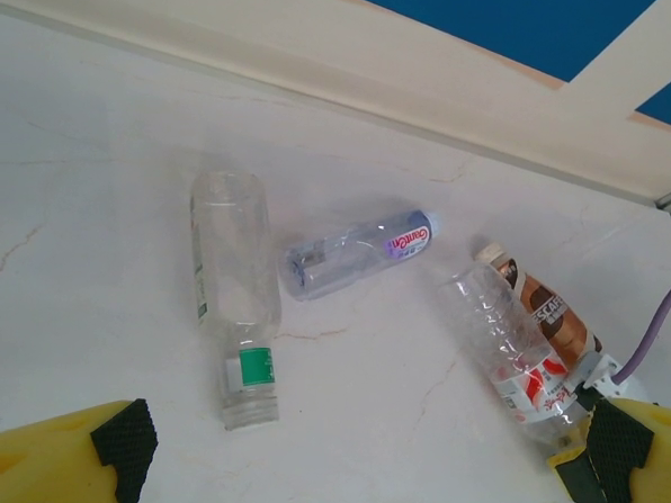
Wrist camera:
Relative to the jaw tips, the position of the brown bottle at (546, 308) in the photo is higher.
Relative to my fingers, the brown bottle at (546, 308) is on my right.
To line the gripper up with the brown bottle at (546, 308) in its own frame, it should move 19.5 centimeters right and 18.3 centimeters down.
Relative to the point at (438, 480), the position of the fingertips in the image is higher.
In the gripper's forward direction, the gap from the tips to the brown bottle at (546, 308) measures 33.6 centimeters.
